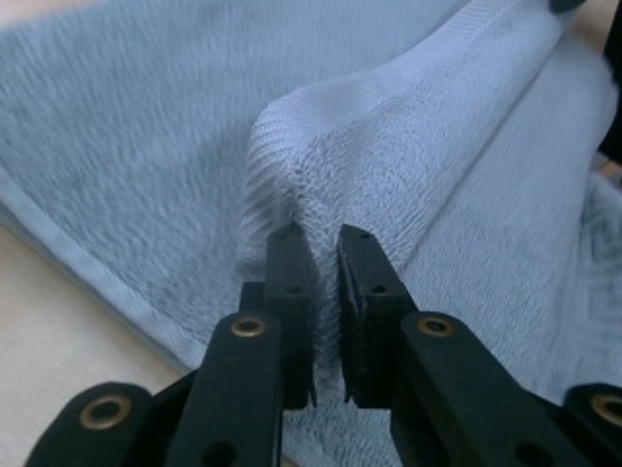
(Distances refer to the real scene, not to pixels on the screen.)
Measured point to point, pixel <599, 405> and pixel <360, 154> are 0.102 m apart.
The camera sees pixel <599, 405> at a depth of 0.058 m.
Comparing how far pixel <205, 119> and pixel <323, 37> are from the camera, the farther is pixel <323, 37>.
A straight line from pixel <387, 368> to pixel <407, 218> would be 0.078 m long.
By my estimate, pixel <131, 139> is 0.144 m from the camera.
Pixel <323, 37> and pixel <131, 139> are 0.122 m apart.
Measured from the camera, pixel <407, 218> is 0.147 m away.
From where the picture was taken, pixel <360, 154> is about 0.145 m away.
